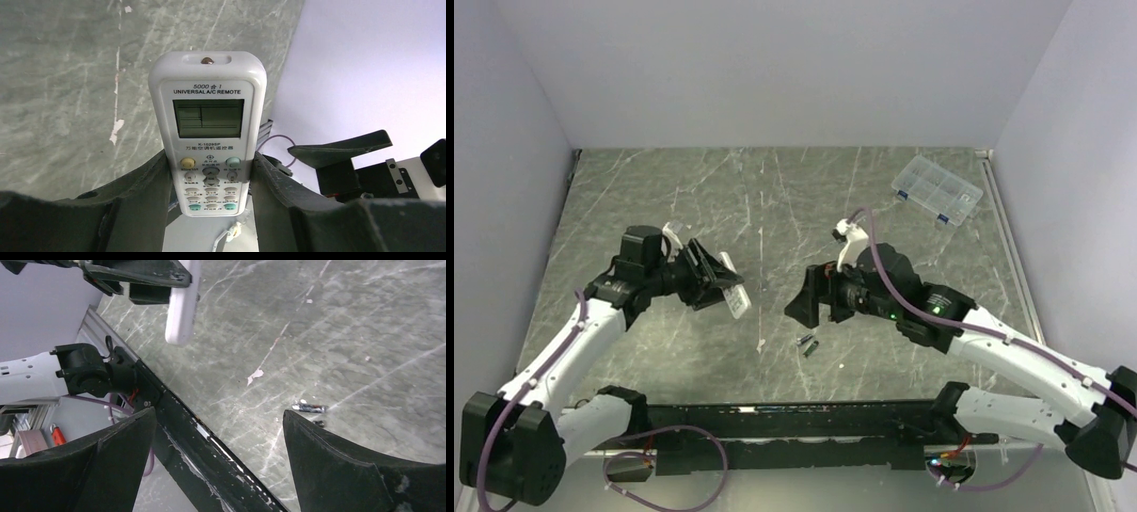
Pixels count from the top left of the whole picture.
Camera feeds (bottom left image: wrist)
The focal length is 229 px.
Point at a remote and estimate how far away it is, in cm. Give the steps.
Position in the image: (181, 307)
Edges: (169, 299), (197, 303)
Span in the image = sqrt((197 - 169)^2 + (303 - 299)^2) = 28 px
Actual span ≈ 2.6 cm
Depth = focal length * actual span / span in the image = 229 * 2.6 / 28 = 21.3 cm
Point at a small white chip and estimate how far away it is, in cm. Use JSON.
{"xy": [255, 373], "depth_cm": 35.6}
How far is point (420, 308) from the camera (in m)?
0.256
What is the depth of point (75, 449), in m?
0.079
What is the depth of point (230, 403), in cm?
37.7
